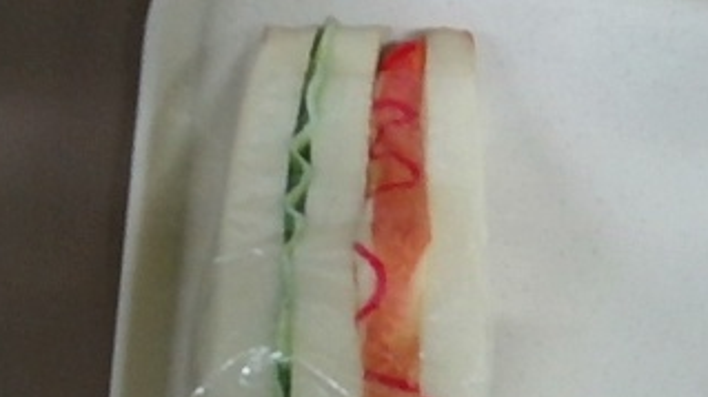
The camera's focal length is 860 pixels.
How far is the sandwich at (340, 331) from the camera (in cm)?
15.6
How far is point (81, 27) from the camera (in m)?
0.20
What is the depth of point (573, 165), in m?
0.21
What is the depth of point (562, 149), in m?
0.21
